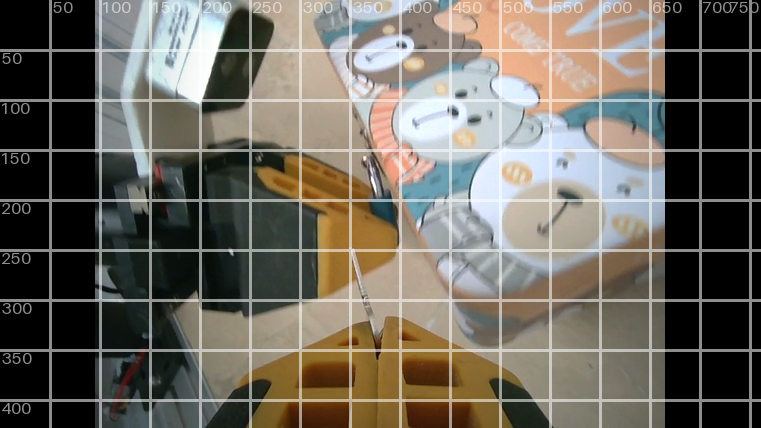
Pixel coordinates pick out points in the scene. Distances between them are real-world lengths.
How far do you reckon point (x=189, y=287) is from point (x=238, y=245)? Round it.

~3cm

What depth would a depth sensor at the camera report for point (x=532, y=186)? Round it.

9cm from the camera.

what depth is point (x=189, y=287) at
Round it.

14cm, roughly.

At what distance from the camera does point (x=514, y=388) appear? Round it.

About 6cm.

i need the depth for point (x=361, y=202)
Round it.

The camera is 17cm from point (x=361, y=202).

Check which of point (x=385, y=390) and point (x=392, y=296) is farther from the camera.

Point (x=392, y=296) sits farther back.

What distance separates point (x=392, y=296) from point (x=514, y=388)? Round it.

Best guess: 18cm.

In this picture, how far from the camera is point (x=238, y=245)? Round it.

I'd estimate 13cm.

